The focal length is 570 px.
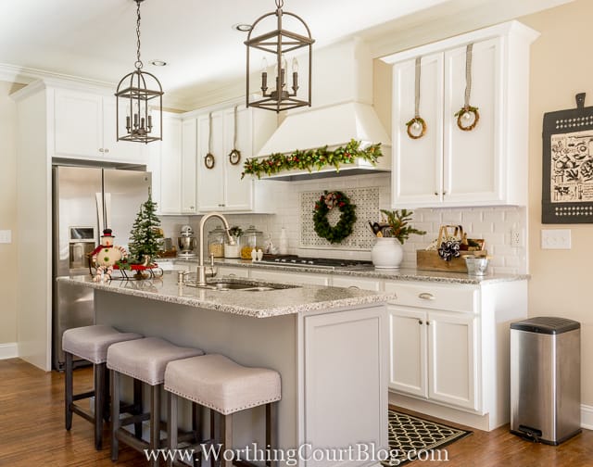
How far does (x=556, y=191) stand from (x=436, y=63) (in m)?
1.16

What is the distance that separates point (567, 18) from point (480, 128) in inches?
34.9

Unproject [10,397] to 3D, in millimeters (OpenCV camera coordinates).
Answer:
(-2125, 1216, 4203)

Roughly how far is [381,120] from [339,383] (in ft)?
8.84

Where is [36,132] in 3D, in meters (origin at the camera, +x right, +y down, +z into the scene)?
(-2.41, -0.94, 5.25)

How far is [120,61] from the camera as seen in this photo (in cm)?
536

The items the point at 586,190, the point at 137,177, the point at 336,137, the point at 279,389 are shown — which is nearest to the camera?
the point at 279,389

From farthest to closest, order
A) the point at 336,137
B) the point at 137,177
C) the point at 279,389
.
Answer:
the point at 137,177 → the point at 336,137 → the point at 279,389

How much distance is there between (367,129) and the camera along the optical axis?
4.43 m

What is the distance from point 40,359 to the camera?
5160 millimetres

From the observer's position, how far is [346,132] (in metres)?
4.41

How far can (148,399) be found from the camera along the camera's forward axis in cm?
343

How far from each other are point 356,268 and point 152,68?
9.60 ft

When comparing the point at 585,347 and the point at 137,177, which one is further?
the point at 137,177

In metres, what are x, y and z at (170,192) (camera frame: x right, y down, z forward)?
(-1.39, -0.46, 6.25)

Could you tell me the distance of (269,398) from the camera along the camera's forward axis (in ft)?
8.07

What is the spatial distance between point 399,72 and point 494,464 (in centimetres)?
265

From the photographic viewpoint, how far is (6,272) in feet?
18.2

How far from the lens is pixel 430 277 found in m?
3.62

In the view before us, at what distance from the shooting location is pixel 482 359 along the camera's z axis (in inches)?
133

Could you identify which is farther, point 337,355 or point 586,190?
point 586,190

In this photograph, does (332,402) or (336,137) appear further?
(336,137)

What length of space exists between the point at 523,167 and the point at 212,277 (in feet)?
7.04
